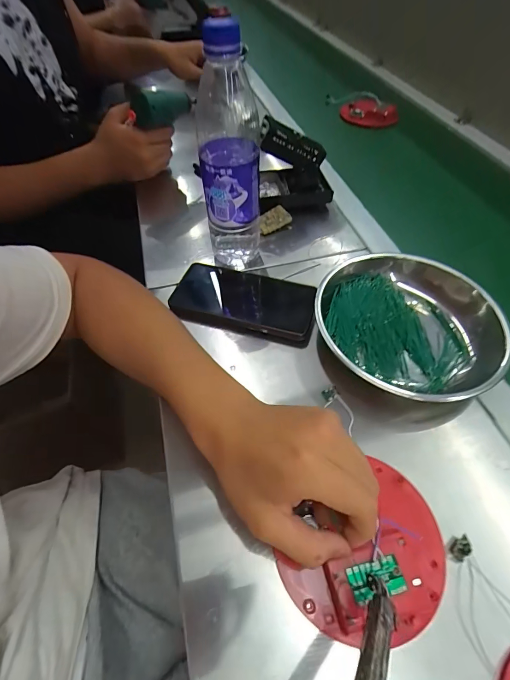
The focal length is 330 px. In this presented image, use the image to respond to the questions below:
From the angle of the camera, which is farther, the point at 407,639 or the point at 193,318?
the point at 193,318

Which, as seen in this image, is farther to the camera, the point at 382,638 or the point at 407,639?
the point at 407,639

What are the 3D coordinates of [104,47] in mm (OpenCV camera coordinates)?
(-371, -721, 815)

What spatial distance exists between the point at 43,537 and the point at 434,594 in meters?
0.346

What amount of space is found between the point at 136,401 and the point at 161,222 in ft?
1.998

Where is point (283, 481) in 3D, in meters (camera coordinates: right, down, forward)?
(0.016, 0.081, 0.190)

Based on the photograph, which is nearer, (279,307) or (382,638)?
(382,638)

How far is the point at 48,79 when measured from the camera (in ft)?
2.068

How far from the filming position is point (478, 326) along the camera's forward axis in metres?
0.321

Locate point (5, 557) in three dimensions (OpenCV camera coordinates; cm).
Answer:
(-20.1, 17.5, 26.6)

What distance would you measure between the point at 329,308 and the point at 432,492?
19.8cm

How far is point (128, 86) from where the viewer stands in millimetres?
792

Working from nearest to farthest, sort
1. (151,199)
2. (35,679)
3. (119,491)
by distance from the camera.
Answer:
(35,679) < (119,491) < (151,199)

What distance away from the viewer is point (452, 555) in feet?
0.814

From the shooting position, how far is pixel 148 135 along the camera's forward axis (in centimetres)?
51.2

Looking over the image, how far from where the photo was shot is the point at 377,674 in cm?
15.5

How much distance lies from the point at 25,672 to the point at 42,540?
95 mm

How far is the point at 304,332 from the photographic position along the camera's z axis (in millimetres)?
351

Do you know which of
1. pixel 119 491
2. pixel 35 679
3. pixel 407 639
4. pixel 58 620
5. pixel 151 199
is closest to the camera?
pixel 407 639

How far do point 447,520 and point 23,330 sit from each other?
37.5cm

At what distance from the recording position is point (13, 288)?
256 mm

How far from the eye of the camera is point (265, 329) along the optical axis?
357mm

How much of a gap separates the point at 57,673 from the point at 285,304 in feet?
1.286
